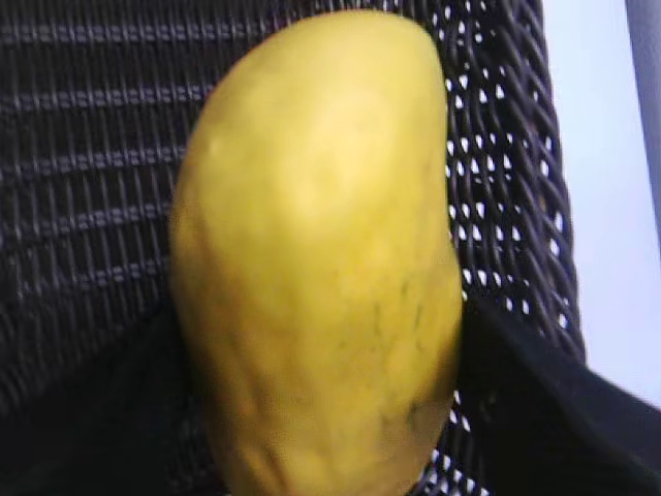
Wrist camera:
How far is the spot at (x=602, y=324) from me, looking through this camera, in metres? 0.277 metres
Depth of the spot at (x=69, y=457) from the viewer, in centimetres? 6.3 centimetres
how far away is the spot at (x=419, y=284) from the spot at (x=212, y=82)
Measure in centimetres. 15.8 centimetres
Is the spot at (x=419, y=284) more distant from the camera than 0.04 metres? yes
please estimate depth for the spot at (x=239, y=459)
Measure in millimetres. 99 millimetres
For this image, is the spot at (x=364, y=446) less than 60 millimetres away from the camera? no
